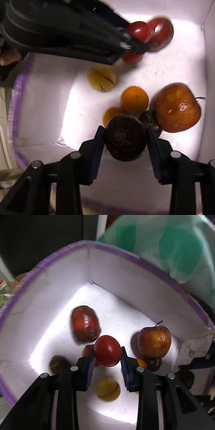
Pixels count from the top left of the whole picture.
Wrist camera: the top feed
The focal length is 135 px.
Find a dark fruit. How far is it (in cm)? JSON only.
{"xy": [125, 138], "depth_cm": 10.1}
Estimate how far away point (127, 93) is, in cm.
18.0
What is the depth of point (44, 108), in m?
0.158
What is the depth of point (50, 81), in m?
0.161
